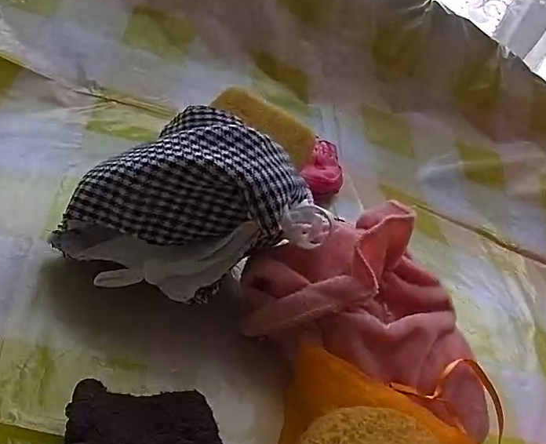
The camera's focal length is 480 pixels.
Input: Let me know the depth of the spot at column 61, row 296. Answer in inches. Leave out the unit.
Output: 7.1
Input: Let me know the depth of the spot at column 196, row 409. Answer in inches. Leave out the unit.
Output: 5.5
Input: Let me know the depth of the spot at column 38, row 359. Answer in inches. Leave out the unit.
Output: 6.0
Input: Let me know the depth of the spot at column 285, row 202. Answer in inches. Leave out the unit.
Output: 7.0
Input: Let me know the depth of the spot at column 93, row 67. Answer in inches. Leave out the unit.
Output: 12.9
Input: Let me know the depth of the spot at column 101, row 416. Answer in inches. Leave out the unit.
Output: 4.8
